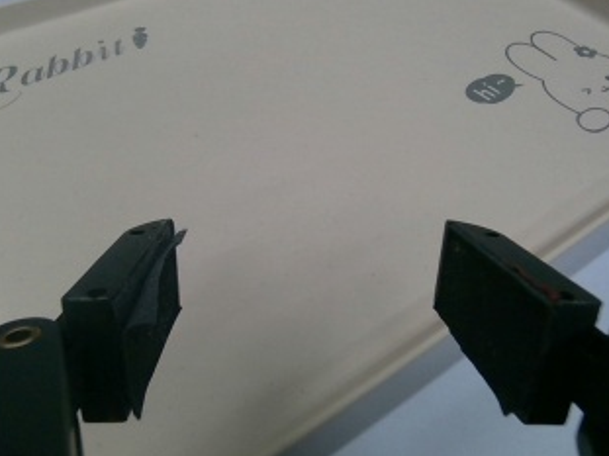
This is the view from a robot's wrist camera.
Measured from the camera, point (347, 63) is 23.4 centimeters away.
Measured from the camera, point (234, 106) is 20.8 centimeters away.
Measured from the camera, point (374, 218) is 17.9 centimeters away.
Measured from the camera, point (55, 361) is 5.8 centimeters away.
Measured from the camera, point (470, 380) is 14.7 centimeters away.
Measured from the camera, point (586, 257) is 17.8 centimeters away.
